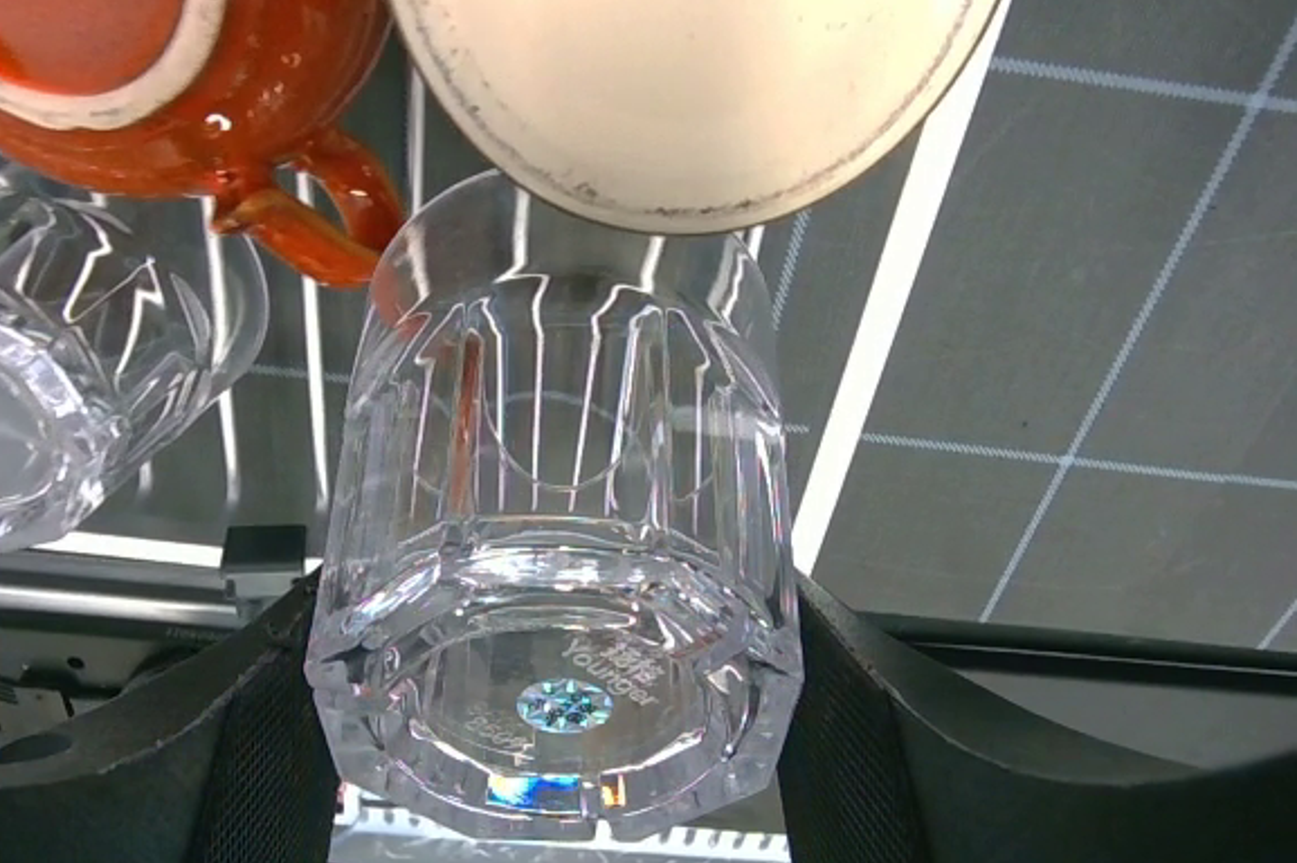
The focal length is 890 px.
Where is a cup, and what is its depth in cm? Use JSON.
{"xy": [556, 639], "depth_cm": 10.4}
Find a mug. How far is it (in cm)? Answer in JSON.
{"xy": [151, 66], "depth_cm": 12.1}
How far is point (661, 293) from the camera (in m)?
0.126
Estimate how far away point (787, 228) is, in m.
0.238
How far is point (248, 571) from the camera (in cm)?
21.0
